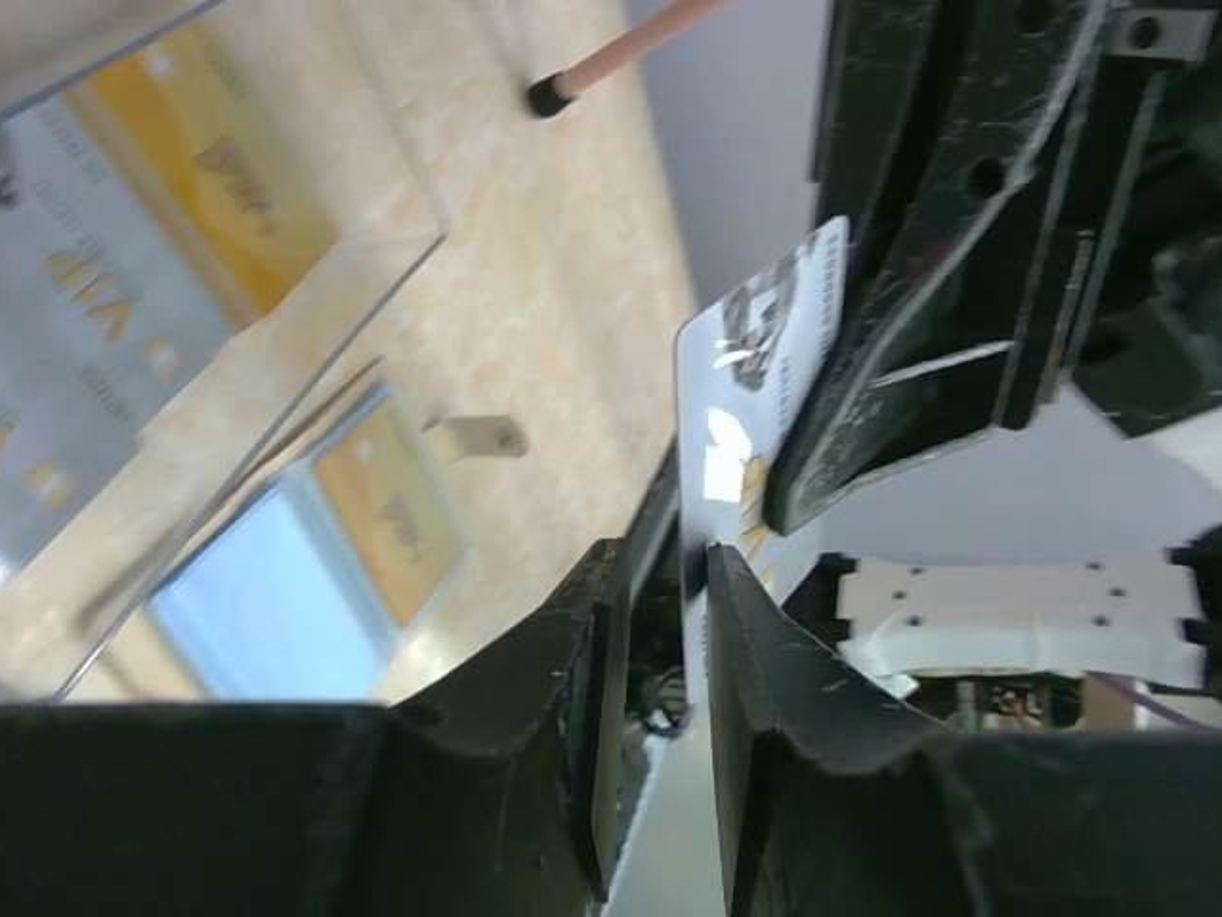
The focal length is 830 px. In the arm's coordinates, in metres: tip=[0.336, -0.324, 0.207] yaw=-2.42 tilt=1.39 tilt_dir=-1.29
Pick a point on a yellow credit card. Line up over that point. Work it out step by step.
Yellow credit card: at (199, 151)
Going straight down, the gripper lands at: (29, 590)
Offset right in the picture ≈ 0.013 m
Offset up in the picture ≈ 0.135 m
Picture right, in the arm's axes = (cos(yaw), sin(yaw)) = (cos(-2.42), sin(-2.42)) = (-0.751, -0.661)
Picture up, in the arm's axes = (-sin(yaw), cos(yaw)) = (0.661, -0.751)
Move = offset right × picture right + offset up × picture up = 0.013 × (-0.751, -0.661) + 0.135 × (0.661, -0.751) = (0.079, -0.110) m
New position = tip + move = (0.336, -0.324) + (0.079, -0.110) = (0.415, -0.434) m
Length of the move = √(0.079² + (-0.110)²) = 0.135 m
Already lined up (within 0.02 m)? 0.135 ≥ 0.02, so no
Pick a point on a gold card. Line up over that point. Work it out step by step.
Gold card: at (375, 467)
Going straight down, the gripper lands at: (29, 590)
Offset right in the picture ≈ 0.126 m
Offset up in the picture ≈ 0.060 m
Picture right, in the arm's axes = (cos(yaw), sin(yaw)) = (cos(-2.42), sin(-2.42)) = (-0.751, -0.661)
Picture up, in the arm's axes = (-sin(yaw), cos(yaw)) = (0.661, -0.751)
Move = offset right × picture right + offset up × picture up = 0.126 × (-0.751, -0.661) + 0.060 × (0.661, -0.751) = (-0.055, -0.128) m
New position = tip + move = (0.336, -0.324) + (-0.055, -0.128) = (0.281, -0.452) m
Length of the move = √((-0.055)² + (-0.128)²) = 0.139 m
Already lined up (within 0.02 m)? 0.139 ≥ 0.02, so no
